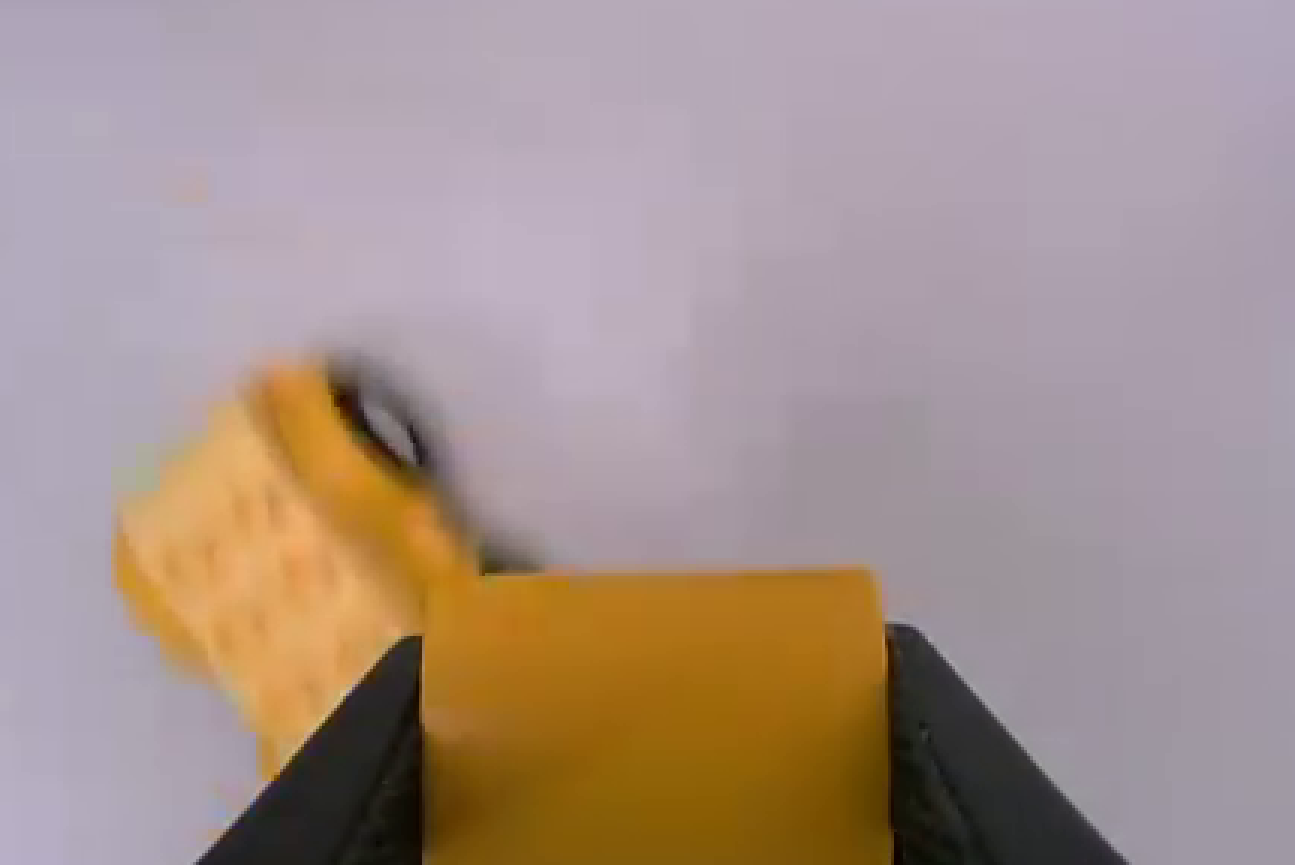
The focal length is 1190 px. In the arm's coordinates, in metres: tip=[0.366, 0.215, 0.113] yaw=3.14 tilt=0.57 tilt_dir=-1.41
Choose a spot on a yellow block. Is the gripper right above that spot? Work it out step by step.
Yellow block: pixel (658, 748)
Going straight down, the gripper lands at: (653, 697)
Error right in the image ≈ 0.002 m
Error up in the image ≈ 0.001 m
Image right, in the arm's axes = (cos(yaw), sin(yaw)) = (cos(3.14), sin(3.14)) = (-1.000, 0.002)
Image up, in the arm's axes = (-sin(yaw), cos(yaw)) = (-0.002, -1.000)
Move = error right × image right + error up × image up = 0.002 × (-1.000, 0.002) + 0.001 × (-0.002, -1.000) = (-0.002, -0.001) m
Target = tip + move = (0.366, 0.215) + (-0.002, -0.001) = (0.364, 0.214) m
Distance to move = √((-0.002)² + (-0.001)²) = 0.002 m
Lined up (within 0.02 m)? 0.002 < 0.02, so yes
